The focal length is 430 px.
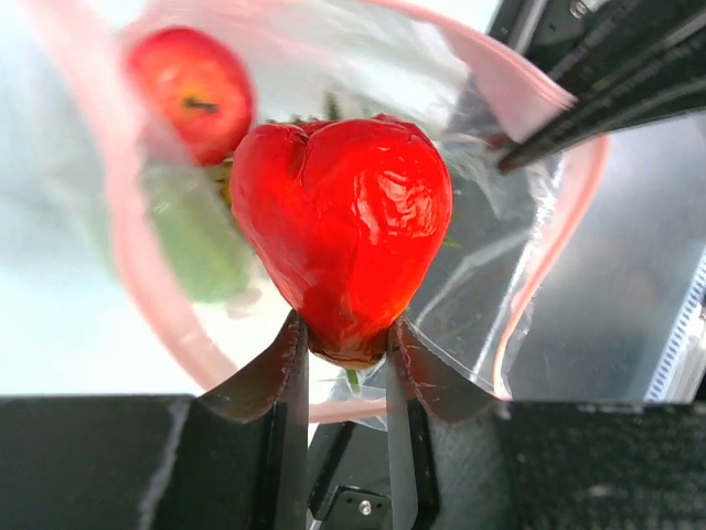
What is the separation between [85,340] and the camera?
1.158 ft

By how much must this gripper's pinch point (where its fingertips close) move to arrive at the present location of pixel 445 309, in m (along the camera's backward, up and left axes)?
(-0.339, -0.029, -0.102)

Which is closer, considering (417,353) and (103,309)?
(417,353)

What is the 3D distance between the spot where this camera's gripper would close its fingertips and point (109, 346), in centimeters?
30.0

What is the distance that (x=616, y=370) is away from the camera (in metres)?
0.625

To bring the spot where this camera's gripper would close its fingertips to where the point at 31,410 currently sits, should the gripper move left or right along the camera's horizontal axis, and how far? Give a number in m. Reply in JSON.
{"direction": "left", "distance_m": 0.024}

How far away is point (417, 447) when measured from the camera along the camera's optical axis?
68 mm

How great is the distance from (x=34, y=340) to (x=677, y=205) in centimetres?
79.7

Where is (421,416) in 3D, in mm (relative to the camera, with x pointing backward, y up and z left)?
(-69, -24, -10)

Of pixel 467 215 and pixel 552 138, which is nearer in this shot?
pixel 552 138

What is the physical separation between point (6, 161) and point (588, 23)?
59.5cm

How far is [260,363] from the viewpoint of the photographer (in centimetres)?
9.7

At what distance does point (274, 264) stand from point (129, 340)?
299mm

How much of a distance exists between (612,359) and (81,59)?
28.06 inches

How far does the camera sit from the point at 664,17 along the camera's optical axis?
0.281ft

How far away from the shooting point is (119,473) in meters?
0.031

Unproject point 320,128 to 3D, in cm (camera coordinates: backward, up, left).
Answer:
(-11.9, 3.9, 1.0)

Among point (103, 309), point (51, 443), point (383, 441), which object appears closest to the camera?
point (51, 443)

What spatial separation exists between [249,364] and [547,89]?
0.095 m

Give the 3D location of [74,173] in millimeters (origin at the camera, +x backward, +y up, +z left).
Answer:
(-334, 74, 221)

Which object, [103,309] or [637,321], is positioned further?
[637,321]

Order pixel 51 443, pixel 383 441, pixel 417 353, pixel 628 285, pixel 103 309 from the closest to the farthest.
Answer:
pixel 51 443
pixel 417 353
pixel 103 309
pixel 383 441
pixel 628 285

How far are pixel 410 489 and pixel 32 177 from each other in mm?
373

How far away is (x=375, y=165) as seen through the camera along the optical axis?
110 mm

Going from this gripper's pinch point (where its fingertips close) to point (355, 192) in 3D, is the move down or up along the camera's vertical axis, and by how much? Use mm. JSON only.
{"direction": "up", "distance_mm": 37}

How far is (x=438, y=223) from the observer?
0.120m

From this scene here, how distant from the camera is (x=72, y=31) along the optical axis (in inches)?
12.60
